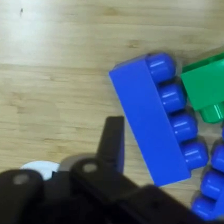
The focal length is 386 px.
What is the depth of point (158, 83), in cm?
37.0
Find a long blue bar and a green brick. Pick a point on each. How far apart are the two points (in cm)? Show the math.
Long blue bar: at (151, 121), depth: about 35.7 cm
Green brick: at (222, 79), depth: about 34.4 cm
Offset across the image: about 7.4 cm
Depth offset = 35.7 - 34.4 = 1.3 cm
Total distance = sqrt(offset across the image^2 + depth offset^2) = sqrt(7.4^2 + 1.3^2) = 7.5 cm
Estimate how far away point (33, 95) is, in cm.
41.2
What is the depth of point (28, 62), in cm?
40.3
